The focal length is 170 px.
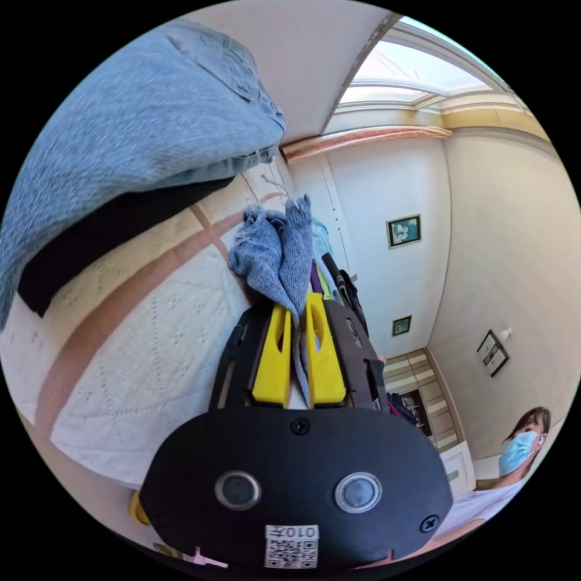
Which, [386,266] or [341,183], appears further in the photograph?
[386,266]

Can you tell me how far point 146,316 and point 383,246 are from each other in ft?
8.84

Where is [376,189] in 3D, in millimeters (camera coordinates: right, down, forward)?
(1054, -1369, 1768)

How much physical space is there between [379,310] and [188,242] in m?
3.38

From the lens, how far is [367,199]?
1.86 meters

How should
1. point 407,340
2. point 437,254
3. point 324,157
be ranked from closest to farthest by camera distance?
point 324,157 → point 437,254 → point 407,340

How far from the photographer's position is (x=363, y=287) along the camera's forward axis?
271.6 cm

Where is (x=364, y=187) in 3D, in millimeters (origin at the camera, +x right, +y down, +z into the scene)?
(893, -1372, 1775)

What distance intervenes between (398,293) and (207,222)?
328.2 cm

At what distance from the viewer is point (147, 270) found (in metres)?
0.07

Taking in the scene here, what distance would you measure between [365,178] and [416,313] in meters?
2.81

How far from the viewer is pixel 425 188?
161.6 cm

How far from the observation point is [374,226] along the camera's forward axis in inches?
81.62

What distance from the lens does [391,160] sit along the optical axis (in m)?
1.49

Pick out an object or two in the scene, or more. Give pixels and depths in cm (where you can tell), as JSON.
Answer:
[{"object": "jeans", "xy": [275, 251]}, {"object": "masked person", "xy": [517, 451]}, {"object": "bed", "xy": [145, 339], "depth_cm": 6.4}, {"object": "black garment", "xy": [121, 229]}]

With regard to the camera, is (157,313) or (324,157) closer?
(157,313)

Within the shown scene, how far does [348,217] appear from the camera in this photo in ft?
6.69

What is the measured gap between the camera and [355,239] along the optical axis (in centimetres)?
221.8
